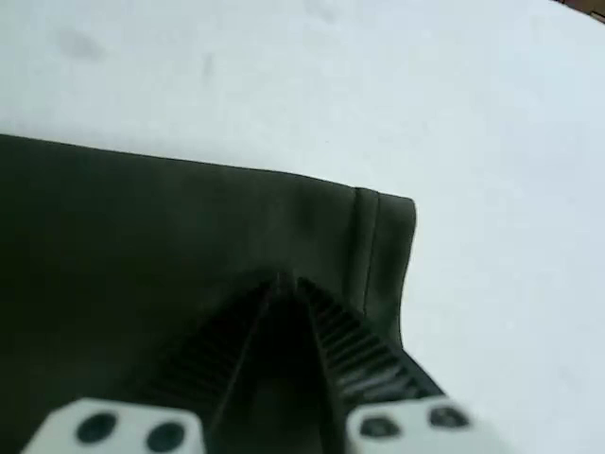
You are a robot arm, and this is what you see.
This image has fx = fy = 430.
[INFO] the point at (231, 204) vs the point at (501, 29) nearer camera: The point at (231, 204).
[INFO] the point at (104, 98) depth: 14.8 centimeters.
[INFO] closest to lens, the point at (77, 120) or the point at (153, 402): The point at (153, 402).
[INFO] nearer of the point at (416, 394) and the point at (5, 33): The point at (416, 394).
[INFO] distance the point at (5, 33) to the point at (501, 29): 24.0 centimeters.
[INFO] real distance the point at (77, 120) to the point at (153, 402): 10.5 centimeters.
